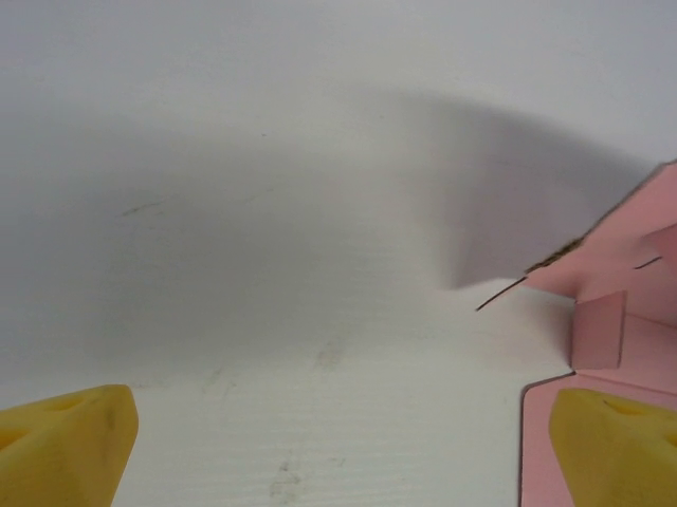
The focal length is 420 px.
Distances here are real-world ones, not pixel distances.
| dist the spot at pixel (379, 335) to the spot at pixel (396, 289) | 2.4 centimeters |
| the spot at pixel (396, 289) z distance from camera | 19.8 centimeters |
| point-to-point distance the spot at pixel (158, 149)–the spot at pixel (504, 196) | 18.2 centimeters |
